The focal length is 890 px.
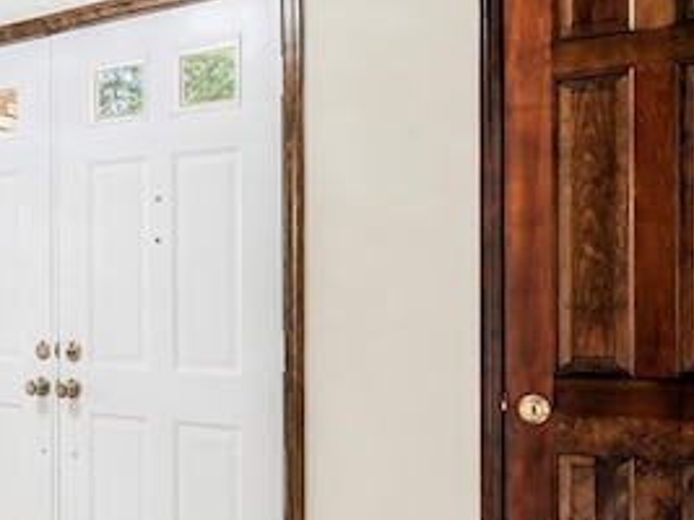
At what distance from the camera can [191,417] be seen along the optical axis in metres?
2.71

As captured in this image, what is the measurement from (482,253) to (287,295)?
55cm

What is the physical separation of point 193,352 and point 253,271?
0.33 meters

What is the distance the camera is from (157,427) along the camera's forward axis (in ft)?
9.06

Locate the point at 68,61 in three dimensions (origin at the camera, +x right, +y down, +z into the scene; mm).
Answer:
(-945, -681, 2940)

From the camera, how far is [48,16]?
296cm

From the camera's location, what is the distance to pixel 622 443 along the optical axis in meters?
2.21

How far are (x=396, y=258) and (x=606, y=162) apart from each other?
545mm

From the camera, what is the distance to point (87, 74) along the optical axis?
2900 millimetres

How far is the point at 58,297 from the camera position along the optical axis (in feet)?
9.60

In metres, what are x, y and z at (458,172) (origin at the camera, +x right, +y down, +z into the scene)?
(0.27, -0.22, 2.37)

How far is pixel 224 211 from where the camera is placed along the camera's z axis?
2660 mm

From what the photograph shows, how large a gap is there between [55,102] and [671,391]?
6.74 feet

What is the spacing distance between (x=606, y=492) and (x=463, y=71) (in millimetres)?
1075

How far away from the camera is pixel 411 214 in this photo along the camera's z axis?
2.42 meters

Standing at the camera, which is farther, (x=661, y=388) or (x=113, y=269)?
(x=113, y=269)

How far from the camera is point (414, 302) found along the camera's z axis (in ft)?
7.91

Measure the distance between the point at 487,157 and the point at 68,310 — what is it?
57.3 inches

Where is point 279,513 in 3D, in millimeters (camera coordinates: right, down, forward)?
(-200, 738, 2571)

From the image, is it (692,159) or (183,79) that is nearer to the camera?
(692,159)
